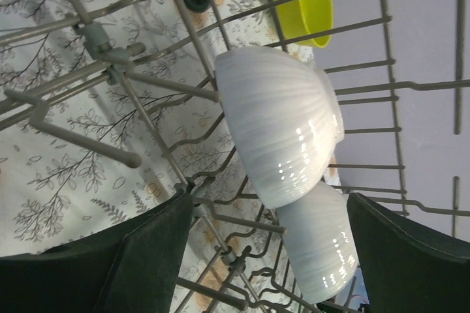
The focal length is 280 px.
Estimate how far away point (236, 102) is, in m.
0.15
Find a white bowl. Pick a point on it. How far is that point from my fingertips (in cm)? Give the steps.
Where the fingertips would meet: at (271, 194), depth: about 14.9 cm
White bowl: at (281, 107), depth: about 15.4 cm
Forward = object depth - fingertip depth = 15.4 - 14.9 = 0.5 cm
Right of the fingertips: about 0.5 cm
Down from the fingertips: about -4.7 cm
Straight-line distance = sqrt(forward^2 + right^2 + down^2) = sqrt(0.5^2 + 0.5^2 + (-4.7)^2) = 4.8 cm
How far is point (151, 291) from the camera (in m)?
0.10
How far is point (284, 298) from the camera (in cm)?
40.9
